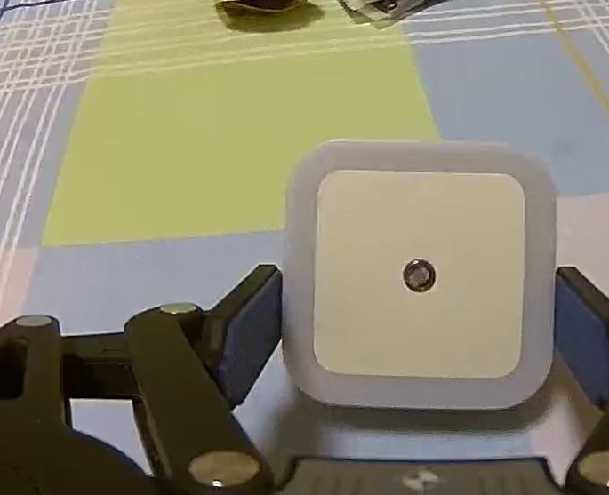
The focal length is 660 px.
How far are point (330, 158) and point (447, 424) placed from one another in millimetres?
77

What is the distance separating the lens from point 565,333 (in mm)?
129

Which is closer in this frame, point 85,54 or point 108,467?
point 108,467

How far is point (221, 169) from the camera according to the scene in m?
0.239

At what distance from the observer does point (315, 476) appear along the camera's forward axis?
6.6 centimetres

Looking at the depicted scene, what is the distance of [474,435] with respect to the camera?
0.546 feet

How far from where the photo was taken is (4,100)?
0.281 metres

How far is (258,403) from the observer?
0.180 m

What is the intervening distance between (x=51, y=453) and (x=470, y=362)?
96mm

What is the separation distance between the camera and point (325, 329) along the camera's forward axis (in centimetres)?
14.6

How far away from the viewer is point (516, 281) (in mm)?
138

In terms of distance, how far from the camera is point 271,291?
0.141 meters

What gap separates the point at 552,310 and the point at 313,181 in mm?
60

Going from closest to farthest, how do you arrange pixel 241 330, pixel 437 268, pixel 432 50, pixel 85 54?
pixel 241 330 < pixel 437 268 < pixel 432 50 < pixel 85 54

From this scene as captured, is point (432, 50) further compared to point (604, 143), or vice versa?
point (432, 50)

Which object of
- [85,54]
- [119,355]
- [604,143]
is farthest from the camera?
[85,54]

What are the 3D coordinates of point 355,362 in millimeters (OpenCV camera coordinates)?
(10, 25, 144)

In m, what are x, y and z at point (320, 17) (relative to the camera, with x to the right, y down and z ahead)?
(0.006, -0.105, 0.293)

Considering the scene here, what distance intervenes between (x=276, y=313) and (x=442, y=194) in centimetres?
4.4

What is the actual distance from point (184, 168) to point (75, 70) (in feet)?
0.307

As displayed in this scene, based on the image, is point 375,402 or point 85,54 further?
point 85,54

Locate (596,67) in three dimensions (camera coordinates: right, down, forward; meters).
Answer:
(0.122, -0.074, 0.252)
